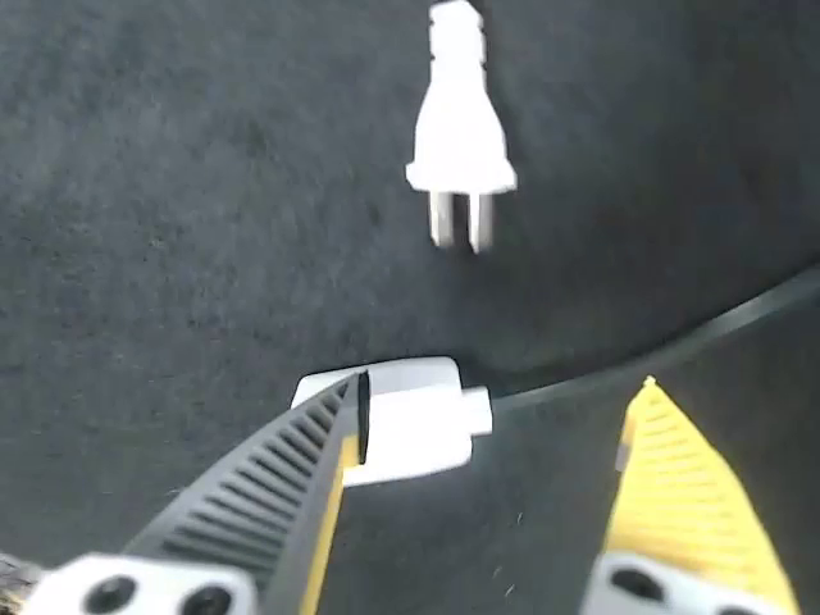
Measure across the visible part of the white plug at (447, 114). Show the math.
Actual span ≈ 5.6 cm
Edges: (429, 29), (478, 253)
Span in the image = √((478 − 429)² + (253 − 29)²) = 229 px
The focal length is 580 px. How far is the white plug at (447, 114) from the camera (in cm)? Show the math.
Distance from the camera = focal length × actual span ÷ span in the image = 580 × 5.6 ÷ 229 = 14.2 cm
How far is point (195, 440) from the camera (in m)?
0.188
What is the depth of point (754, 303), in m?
0.162
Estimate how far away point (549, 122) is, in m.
0.139
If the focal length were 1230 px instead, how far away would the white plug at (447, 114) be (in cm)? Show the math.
Distance from the camera = focal length × actual span ÷ span in the image = 1230 × 5.6 ÷ 229 = 30.1 cm
